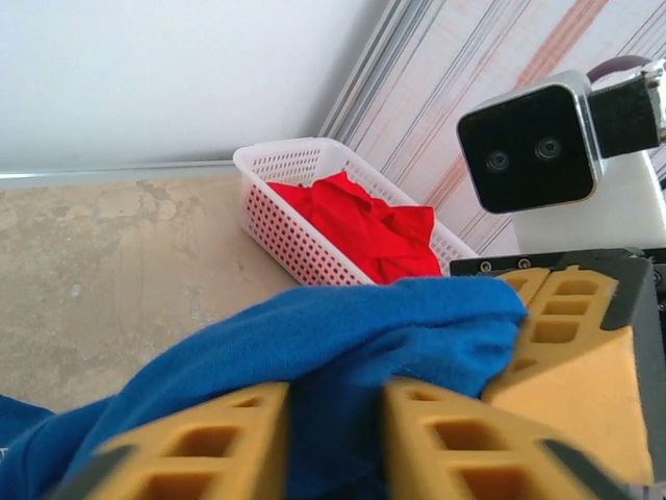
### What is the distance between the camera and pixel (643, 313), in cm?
Looks like 10 centimetres.

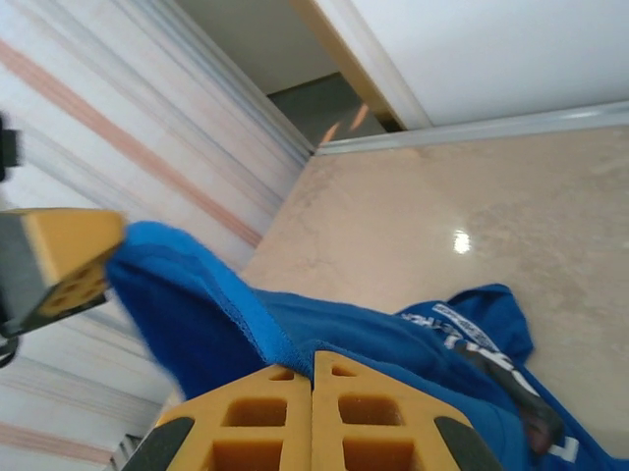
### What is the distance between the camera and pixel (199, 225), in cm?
Looks like 82 centimetres.

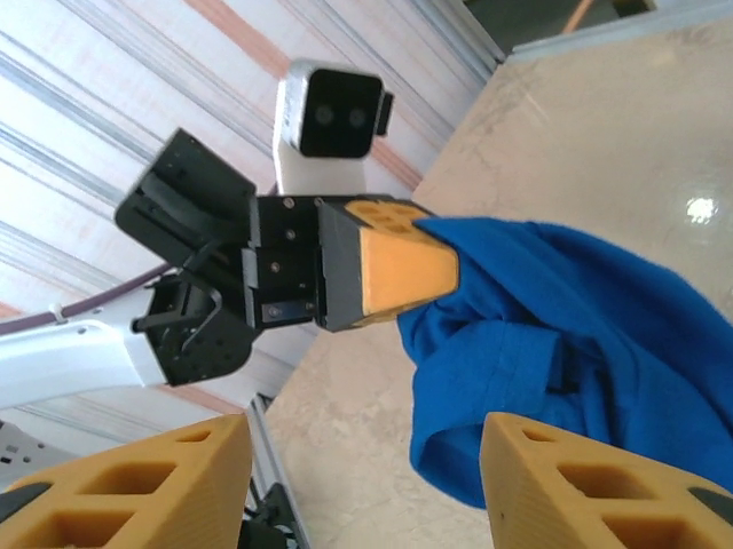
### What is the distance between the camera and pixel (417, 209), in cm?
Looks like 22 centimetres.

